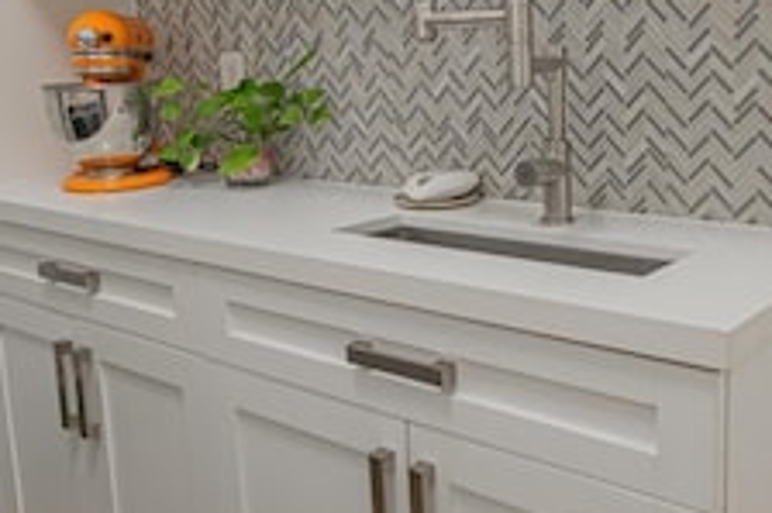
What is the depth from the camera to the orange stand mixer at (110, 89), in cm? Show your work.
Edges: (91, 8), (118, 192)
Real size parallel to the image plane ≈ 36.9 cm
Size in the image = sqrt((118 - 91)^2 + (192 - 8)^2) = 186 px
Focal length ≈ 970 px
Depth = focal length * real size / size in the image = 970 * 36.9 / 186 = 192.4 cm
